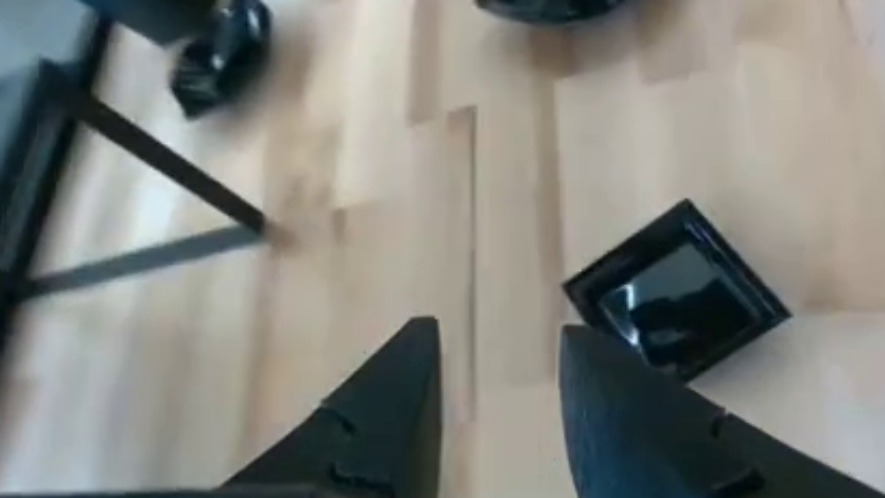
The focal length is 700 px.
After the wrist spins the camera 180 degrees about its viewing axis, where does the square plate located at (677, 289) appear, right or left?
Left.
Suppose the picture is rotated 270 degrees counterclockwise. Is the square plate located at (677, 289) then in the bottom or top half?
Bottom.
